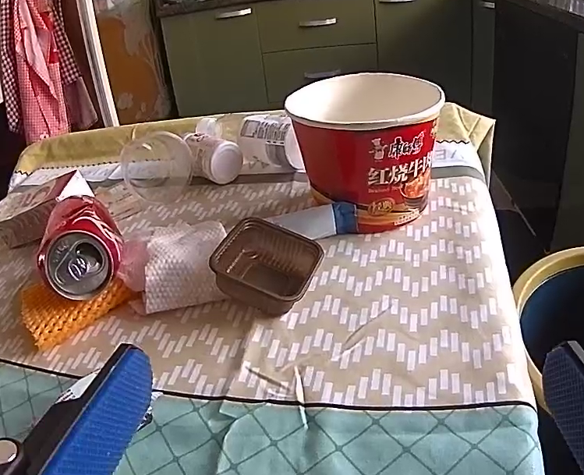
| depth to pixel [327, 28] (cm) | 178.3 |
| farther from lens, pixel [61, 132] or pixel [107, 144] | pixel [61, 132] |
| pixel [351, 217] distance from viewpoint (cm) | 39.8 |
| range to pixel [385, 7] (cm) | 171.4 |
| greater camera distance (pixel [394, 238], pixel [174, 362]) | pixel [394, 238] |
